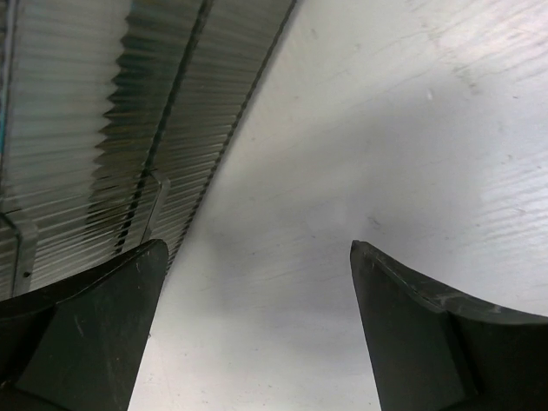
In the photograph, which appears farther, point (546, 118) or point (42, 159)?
point (546, 118)

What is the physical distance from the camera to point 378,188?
0.486 ft

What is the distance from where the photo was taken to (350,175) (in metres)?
0.152

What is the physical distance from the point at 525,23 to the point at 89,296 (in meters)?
0.157

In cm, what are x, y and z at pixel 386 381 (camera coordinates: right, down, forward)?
(3.5, 5.5, 10.5)

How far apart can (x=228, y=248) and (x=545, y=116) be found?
0.151m

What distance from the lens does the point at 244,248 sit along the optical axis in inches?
7.43

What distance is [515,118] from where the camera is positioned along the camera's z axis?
4.74 inches

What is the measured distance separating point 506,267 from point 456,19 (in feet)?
0.311

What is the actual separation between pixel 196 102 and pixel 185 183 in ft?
0.145

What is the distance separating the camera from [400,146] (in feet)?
0.457

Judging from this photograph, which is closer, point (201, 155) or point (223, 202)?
point (201, 155)

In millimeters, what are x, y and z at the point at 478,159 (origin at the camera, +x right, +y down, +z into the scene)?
(77, -17, 129)

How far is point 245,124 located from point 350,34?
0.061 metres

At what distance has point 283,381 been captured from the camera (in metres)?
0.203

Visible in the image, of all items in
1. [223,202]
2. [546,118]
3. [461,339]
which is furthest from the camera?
[223,202]

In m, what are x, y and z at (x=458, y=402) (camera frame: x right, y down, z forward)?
(0.038, 0.040, 0.069)

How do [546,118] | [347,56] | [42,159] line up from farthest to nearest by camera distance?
1. [347,56]
2. [546,118]
3. [42,159]

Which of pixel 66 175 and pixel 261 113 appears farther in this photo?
pixel 261 113

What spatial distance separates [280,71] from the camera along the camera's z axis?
0.501 feet

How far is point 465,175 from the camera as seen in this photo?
132mm

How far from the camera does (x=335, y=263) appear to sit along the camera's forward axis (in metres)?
0.167

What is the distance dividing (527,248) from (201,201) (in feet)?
0.489
